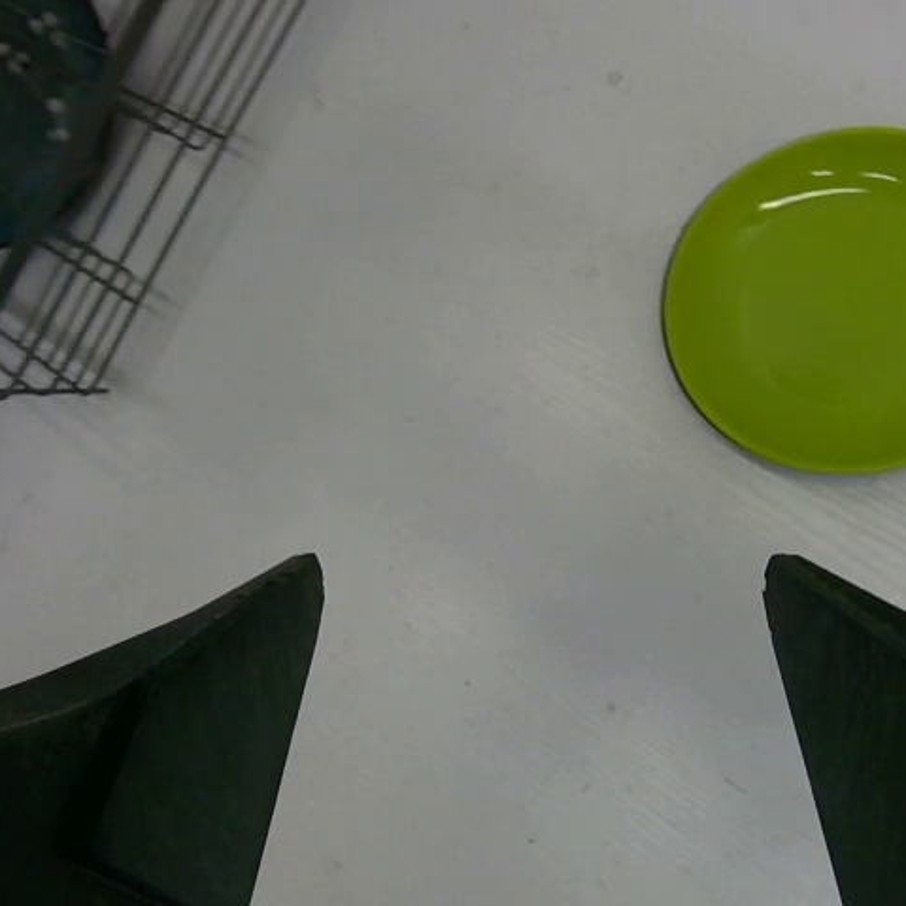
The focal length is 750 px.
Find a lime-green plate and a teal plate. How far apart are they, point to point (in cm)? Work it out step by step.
Lime-green plate: pixel (857, 297), depth ~ 32.0 cm
Teal plate: pixel (12, 116), depth ~ 41.7 cm
Gap across the image ~ 45.6 cm
Depth gap = 41.7 - 32.0 = 9.7 cm
Total distance = sqrt(gap across the image**2 + depth gap**2) = sqrt(45.6**2 + 9.7**2) = 46.6 cm
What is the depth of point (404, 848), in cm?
36.2
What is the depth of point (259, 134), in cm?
44.5
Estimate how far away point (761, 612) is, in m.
0.327
